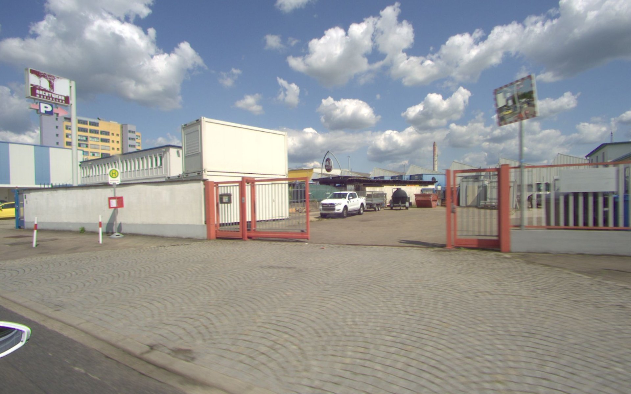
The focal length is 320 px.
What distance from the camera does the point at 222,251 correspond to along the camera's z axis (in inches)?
361

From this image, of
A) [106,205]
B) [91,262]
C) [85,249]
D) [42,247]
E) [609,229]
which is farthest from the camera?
[106,205]

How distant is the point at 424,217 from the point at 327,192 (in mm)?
14316

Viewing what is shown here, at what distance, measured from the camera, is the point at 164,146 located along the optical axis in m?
40.4

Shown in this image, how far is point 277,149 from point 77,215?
11.2 meters

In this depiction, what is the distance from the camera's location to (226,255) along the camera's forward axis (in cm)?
869

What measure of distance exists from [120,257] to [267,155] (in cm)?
1250

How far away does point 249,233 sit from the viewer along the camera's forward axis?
1126 cm

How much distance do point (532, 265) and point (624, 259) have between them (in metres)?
1.86

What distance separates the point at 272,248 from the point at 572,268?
7151 mm

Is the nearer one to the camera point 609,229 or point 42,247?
point 609,229

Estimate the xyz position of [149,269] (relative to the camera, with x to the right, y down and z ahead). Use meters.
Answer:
(-3.74, 1.43, 7.25)

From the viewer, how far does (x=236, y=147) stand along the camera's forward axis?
18.7m

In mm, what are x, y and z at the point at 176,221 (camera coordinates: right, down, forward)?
(-5250, 655, 12162)

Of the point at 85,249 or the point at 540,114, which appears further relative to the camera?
the point at 85,249

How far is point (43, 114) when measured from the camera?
14456mm

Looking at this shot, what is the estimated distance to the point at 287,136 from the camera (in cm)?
2166

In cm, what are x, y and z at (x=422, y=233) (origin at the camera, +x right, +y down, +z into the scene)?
(418, 116, 1261)

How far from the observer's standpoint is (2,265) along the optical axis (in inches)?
327

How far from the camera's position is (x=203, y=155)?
56.5 feet

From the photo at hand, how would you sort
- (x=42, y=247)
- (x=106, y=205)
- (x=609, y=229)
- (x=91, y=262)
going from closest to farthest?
(x=609, y=229)
(x=91, y=262)
(x=42, y=247)
(x=106, y=205)

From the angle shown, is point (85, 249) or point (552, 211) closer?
point (552, 211)

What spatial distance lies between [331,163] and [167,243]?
1404 inches
